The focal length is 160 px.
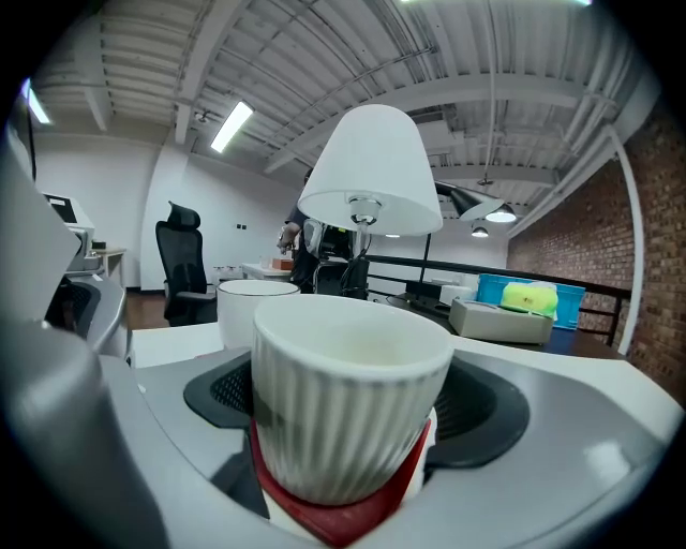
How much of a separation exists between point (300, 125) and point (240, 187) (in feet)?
6.297

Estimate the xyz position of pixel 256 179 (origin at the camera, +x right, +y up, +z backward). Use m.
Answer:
(-2.052, 2.149, -3.231)

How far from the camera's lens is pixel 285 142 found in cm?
250.8

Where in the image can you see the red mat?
[343, 515]

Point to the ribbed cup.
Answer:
(349, 402)

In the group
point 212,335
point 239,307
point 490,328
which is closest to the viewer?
point 239,307

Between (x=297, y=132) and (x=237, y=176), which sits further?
(x=237, y=176)

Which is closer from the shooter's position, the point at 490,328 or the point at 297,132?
the point at 490,328

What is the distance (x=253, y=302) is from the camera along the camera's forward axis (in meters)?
0.107

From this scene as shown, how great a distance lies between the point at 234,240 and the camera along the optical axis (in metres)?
3.181

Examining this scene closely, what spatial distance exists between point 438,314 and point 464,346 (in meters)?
0.203

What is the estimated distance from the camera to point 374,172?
0.145 meters

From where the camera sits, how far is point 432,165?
2652 mm

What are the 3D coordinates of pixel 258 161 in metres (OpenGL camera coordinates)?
(-1.961, 2.524, -3.046)

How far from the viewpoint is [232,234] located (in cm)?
312.4

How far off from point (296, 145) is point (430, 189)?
10.528 feet

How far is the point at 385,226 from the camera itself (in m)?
0.274

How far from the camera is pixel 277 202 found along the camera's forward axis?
372.8 cm

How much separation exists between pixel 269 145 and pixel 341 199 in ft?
12.025
